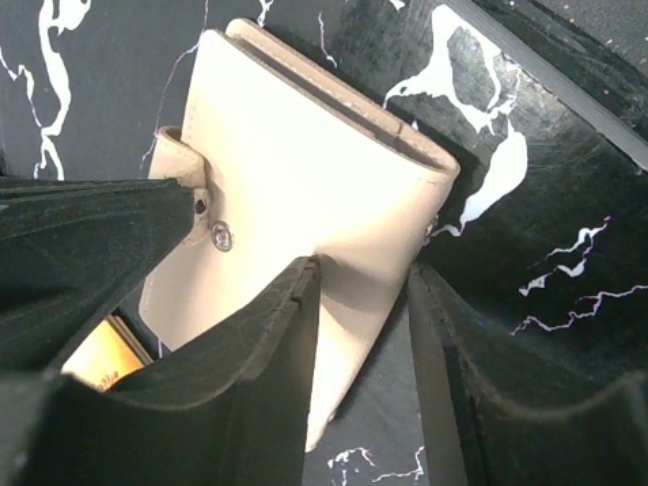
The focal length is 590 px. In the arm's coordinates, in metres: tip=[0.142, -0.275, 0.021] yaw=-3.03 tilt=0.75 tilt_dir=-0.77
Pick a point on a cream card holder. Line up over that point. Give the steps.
Cream card holder: pixel (328, 181)
Spot straight below the gripper: (361, 273)
Gap right in the picture ≈ -0.007 m
Gap up in the picture ≈ 0.024 m
Picture right, in the arm's axes = (cos(yaw), sin(yaw)) = (cos(-3.03), sin(-3.03)) = (-0.994, -0.111)
Picture up, in the arm's axes = (-sin(yaw), cos(yaw)) = (0.111, -0.994)
Move = gap right × picture right + gap up × picture up = -0.007 × (-0.994, -0.111) + 0.024 × (0.111, -0.994) = (0.010, -0.023) m
Goal = tip + move = (0.142, -0.275) + (0.010, -0.023) = (0.152, -0.298) m
Length of the move = √(0.010² + (-0.023)²) = 0.025 m
Lined up already (within 0.02 m)? 0.025 ≥ 0.02, so no
